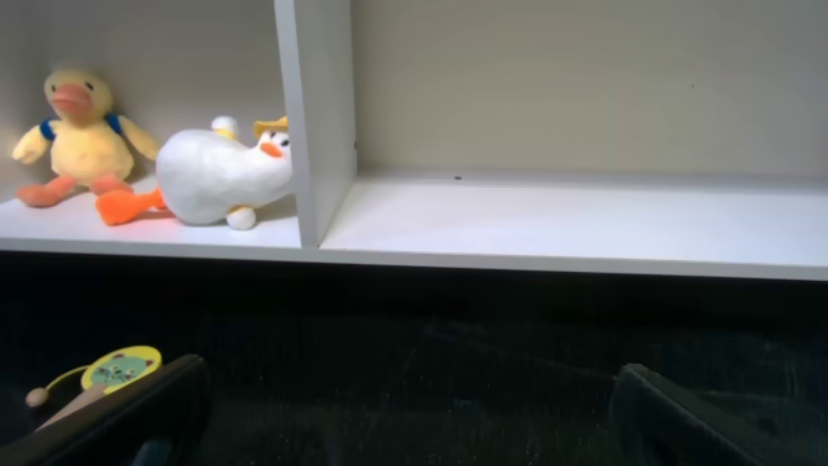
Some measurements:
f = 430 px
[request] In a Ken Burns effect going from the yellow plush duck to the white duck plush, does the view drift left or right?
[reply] right
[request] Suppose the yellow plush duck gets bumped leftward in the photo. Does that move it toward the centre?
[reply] no
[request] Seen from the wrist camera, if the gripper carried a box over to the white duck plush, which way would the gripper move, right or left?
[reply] left
